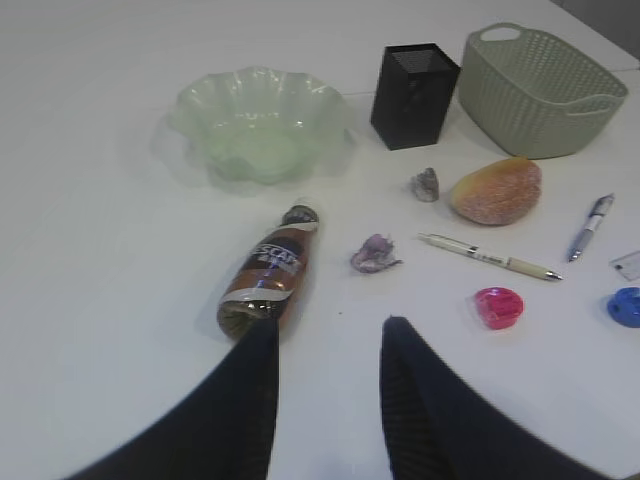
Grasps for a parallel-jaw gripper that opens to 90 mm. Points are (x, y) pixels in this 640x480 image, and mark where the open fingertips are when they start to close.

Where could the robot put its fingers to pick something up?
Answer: [[227, 274], [320, 262]]

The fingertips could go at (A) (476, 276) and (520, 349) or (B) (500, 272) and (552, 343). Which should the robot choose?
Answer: A

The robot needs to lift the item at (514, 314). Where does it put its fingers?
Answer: [[463, 292], [527, 327]]

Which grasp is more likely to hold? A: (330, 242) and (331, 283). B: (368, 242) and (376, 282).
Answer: B

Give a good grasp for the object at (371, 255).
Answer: [[351, 272], [396, 250]]

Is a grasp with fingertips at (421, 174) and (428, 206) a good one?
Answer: Yes

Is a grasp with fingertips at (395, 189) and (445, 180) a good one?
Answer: Yes

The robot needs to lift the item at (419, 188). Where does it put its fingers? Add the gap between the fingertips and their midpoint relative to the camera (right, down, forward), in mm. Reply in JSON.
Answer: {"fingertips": [[397, 188], [446, 183]], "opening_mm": 64, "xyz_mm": [122, -45, 589]}

